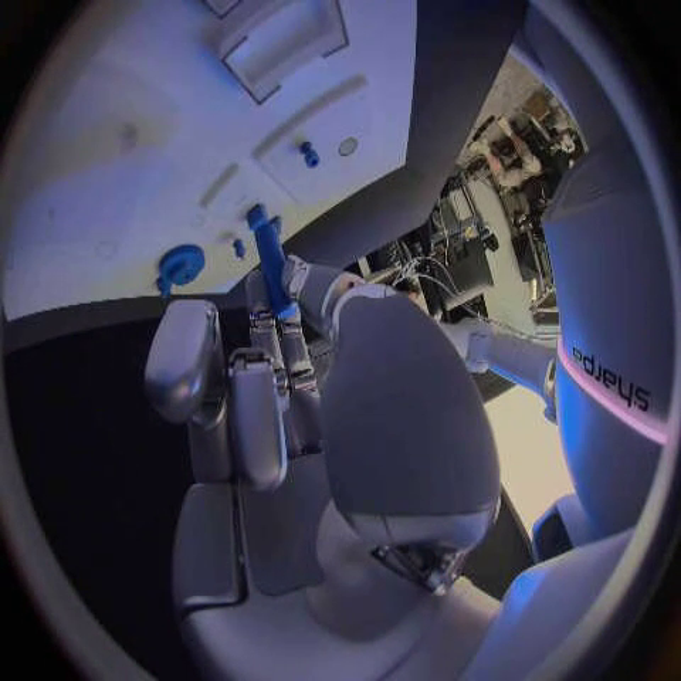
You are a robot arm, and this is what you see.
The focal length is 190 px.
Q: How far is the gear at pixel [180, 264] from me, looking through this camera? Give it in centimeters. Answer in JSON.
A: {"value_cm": 18.3}
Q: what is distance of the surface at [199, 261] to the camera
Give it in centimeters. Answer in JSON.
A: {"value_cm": 20.3}
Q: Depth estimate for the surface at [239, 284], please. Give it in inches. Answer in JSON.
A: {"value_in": 15.1}
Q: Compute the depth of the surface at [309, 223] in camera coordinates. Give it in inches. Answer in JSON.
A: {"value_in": 11.9}
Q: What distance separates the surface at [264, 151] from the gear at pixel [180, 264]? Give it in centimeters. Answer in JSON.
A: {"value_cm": 15.1}
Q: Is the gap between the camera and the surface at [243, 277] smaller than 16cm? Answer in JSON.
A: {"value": false}
